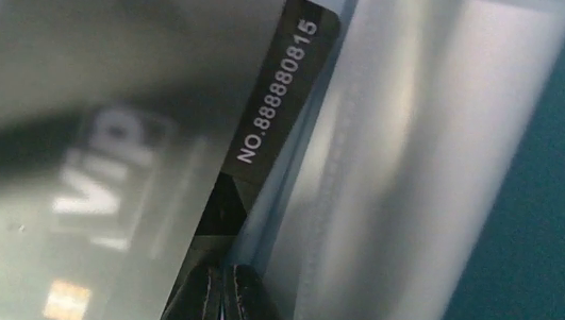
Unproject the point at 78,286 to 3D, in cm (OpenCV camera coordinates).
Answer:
(-4.0, 2.5, 8.7)

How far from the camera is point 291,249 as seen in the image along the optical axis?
89 millimetres

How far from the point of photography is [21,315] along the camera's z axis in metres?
0.088

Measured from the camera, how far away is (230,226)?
0.087 meters

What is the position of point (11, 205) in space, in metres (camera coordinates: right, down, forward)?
(-0.049, 0.009, 0.078)

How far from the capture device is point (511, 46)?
70mm

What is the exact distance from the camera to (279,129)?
7.9cm

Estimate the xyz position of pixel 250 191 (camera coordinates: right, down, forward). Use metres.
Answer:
(-0.006, 0.006, 0.084)

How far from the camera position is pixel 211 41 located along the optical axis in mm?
71

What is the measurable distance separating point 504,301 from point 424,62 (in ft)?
0.135

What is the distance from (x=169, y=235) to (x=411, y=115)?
0.048 meters

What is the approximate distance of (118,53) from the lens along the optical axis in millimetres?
70

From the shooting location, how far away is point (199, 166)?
80mm

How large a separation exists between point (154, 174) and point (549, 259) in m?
0.065

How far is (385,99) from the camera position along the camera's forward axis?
3.01 inches
